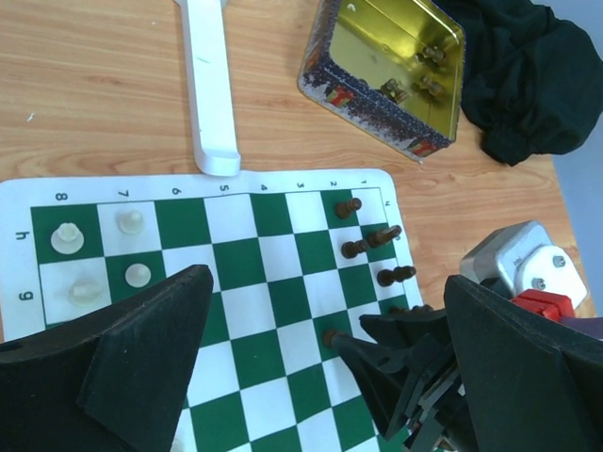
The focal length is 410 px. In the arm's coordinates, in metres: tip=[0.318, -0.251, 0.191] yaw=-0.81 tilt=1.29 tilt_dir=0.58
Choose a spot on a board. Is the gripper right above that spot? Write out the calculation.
Board: at (250, 223)
Going straight down, the gripper lands at: (195, 327)
Error right in the image ≈ 0.031 m
Error up in the image ≈ 0.086 m
Image right, in the arm's axes = (cos(yaw), sin(yaw)) = (cos(-0.81), sin(-0.81)) = (0.689, -0.724)
Image up, in the arm's axes = (-sin(yaw), cos(yaw)) = (0.724, 0.689)
Move = error right · image right + error up · image up = 0.031 · (0.689, -0.724) + 0.086 · (0.724, 0.689) = (0.084, 0.037) m
Goal = tip + move = (0.318, -0.251) + (0.084, 0.037) = (0.402, -0.214) m
Length of the move = √(0.084² + 0.037²) = 0.092 m
Lined up (within 0.02 m)? 0.092 ≥ 0.02, so no
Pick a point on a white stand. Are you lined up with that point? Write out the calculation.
White stand: at (217, 155)
Going straight down, the gripper lands at: (195, 327)
Error right in the image ≈ -0.009 m (as if seen from straight overhead; perspective puts the point's pixel right of the landing spot)
Error up in the image ≈ 0.124 m
Image right, in the arm's axes = (cos(yaw), sin(yaw)) = (cos(-0.81), sin(-0.81)) = (0.689, -0.724)
Image up, in the arm's axes = (-sin(yaw), cos(yaw)) = (0.724, 0.689)
Move = error right · image right + error up · image up = -0.009 · (0.689, -0.724) + 0.124 · (0.724, 0.689) = (0.084, 0.092) m
Goal = tip + move = (0.318, -0.251) + (0.084, 0.092) = (0.402, -0.159) m
Length of the move = √(0.084² + 0.092²) = 0.125 m
Lined up (within 0.02 m)? 0.125 ≥ 0.02, so no
